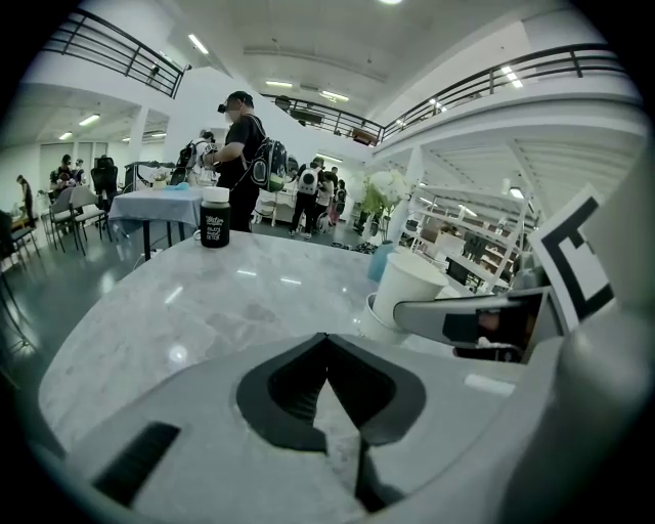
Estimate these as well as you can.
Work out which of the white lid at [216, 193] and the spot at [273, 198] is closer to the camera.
white lid at [216, 193]
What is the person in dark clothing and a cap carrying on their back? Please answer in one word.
Backpack
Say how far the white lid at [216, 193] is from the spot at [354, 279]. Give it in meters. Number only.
0.434
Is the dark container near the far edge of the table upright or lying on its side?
The dark container is standing upright.
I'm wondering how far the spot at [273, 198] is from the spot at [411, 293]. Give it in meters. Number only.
3.278
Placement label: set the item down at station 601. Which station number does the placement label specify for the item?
The placement label specifies station 601.
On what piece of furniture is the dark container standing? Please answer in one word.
Table
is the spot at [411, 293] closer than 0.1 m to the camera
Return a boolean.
false
